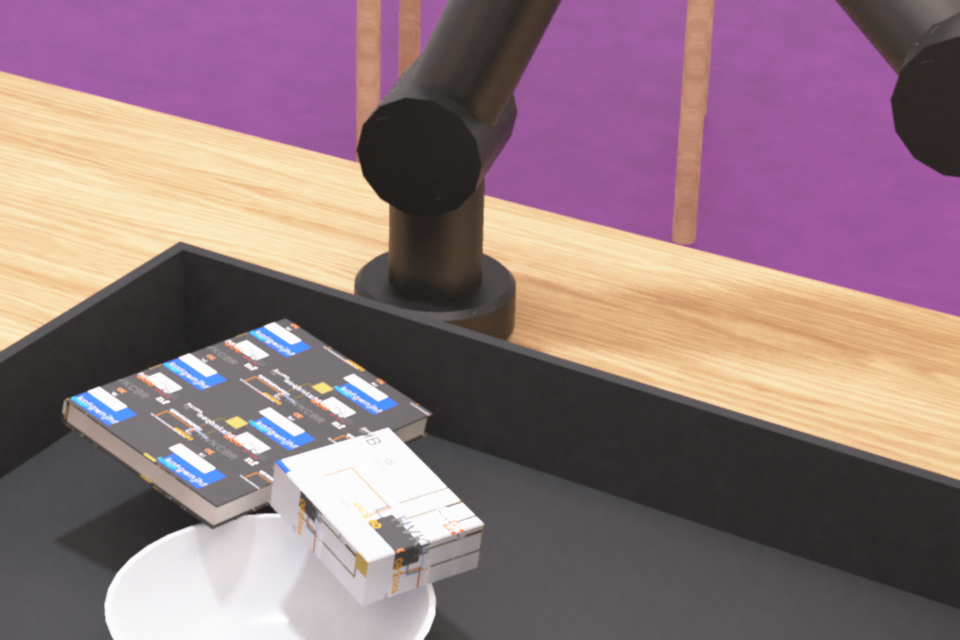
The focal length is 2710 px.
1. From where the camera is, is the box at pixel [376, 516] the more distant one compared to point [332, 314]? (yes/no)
no
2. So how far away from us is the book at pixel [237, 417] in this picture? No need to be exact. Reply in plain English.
Roughly 1.5 meters from the viewpoint.
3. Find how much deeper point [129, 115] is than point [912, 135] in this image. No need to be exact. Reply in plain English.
0.6 meters behind.
